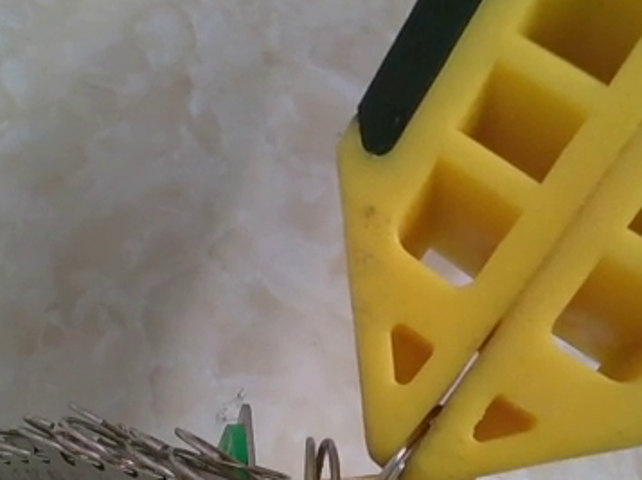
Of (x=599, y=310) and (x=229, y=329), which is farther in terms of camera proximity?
(x=229, y=329)

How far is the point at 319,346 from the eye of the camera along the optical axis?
0.267m

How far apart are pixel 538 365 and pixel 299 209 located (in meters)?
0.239

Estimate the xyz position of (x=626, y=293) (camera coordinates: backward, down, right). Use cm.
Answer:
(-7.2, 0.6, 3.1)

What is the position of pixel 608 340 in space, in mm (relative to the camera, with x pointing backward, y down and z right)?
(-80, 11, 32)

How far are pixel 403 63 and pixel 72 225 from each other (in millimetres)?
225

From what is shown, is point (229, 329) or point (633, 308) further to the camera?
point (229, 329)

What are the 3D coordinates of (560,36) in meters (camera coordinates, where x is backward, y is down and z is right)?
(-0.078, -0.022, 0.026)

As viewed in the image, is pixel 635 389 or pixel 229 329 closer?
pixel 635 389

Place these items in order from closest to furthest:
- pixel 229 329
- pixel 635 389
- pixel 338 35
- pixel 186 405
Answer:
pixel 635 389 → pixel 186 405 → pixel 229 329 → pixel 338 35

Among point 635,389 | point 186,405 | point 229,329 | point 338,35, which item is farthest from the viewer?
point 338,35

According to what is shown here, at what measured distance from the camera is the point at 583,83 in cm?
7.0

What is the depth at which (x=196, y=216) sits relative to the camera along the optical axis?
0.955 ft

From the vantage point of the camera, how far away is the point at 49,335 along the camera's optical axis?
0.243 metres

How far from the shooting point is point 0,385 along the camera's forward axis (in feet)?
0.746

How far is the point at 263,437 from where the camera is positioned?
23.9 centimetres

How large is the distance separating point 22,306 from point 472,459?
212mm

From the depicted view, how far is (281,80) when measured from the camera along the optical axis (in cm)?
35.6

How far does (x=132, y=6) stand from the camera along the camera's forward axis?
0.364 metres

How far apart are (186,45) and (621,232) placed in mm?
317

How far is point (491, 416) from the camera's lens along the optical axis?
0.075 metres

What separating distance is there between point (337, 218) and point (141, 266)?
88 millimetres

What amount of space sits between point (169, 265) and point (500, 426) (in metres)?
0.213
